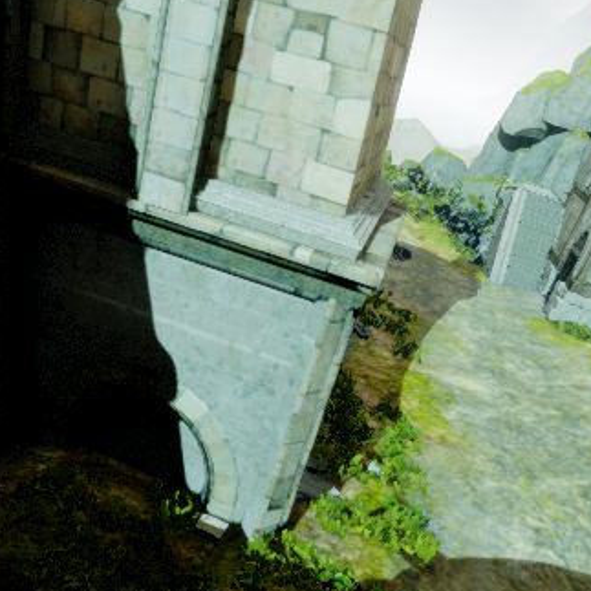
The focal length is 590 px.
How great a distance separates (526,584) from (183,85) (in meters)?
9.93

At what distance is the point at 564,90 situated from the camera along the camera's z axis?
37.6 meters

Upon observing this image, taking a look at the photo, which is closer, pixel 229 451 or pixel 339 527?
pixel 229 451

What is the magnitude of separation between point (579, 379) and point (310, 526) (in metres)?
13.7

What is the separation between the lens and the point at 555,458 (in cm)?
1429

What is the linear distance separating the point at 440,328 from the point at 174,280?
50.2ft

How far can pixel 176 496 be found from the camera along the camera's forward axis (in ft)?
30.3

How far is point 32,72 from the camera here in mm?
8135

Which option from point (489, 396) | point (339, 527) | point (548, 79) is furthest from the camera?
point (548, 79)

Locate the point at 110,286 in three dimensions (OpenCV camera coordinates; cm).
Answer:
(-271, -7, 853)

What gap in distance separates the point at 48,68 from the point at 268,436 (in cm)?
581

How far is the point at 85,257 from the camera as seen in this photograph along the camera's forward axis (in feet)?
27.8

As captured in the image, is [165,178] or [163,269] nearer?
[165,178]

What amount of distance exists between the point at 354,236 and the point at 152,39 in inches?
136

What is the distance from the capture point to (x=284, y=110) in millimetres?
7587

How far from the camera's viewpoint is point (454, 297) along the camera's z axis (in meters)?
25.8

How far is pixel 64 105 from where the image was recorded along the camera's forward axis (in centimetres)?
814

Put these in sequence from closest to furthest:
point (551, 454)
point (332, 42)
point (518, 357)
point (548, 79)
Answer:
point (332, 42) < point (551, 454) < point (518, 357) < point (548, 79)

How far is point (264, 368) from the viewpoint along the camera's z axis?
836cm

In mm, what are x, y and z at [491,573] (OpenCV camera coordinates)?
(3601, 5159, 10290)

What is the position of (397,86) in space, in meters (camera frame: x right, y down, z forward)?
(1.61, -3.24, 10.42)

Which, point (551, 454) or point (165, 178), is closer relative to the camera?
point (165, 178)

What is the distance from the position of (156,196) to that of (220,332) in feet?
6.61
